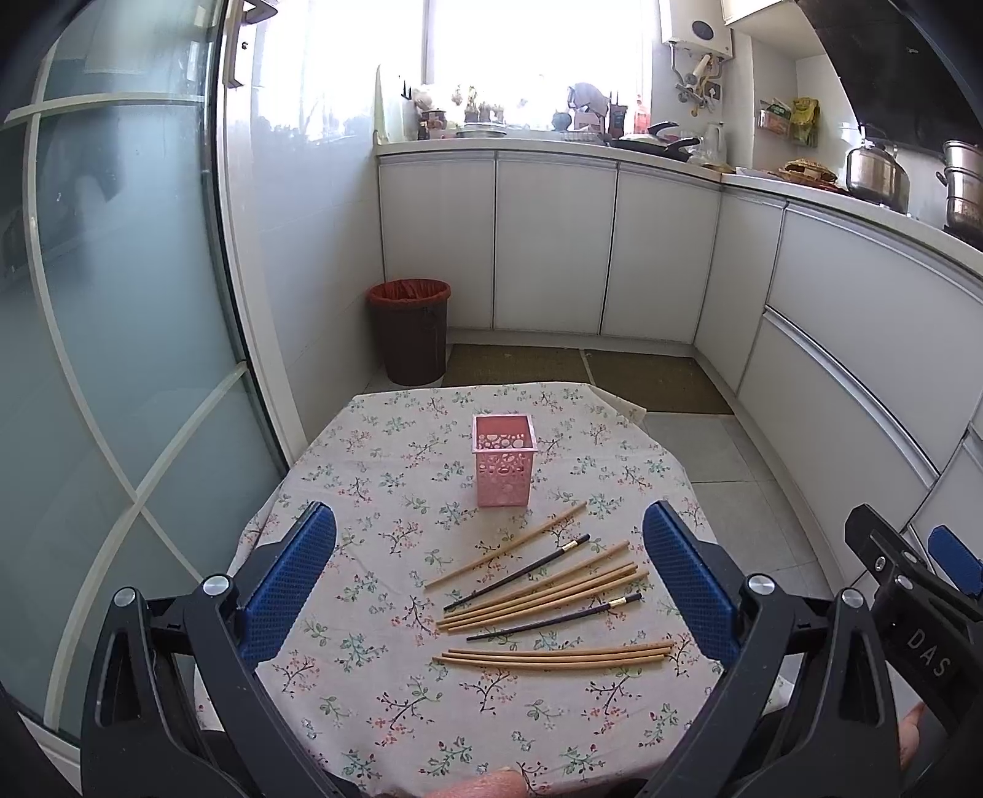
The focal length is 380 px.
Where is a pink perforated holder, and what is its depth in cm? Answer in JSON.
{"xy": [504, 459], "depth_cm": 44.6}
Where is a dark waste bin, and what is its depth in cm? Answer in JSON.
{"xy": [410, 332], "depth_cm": 111.6}
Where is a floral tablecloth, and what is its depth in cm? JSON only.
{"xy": [381, 688], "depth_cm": 28.1}
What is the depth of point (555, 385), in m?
0.72
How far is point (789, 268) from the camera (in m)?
0.73
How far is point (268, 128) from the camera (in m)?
0.49
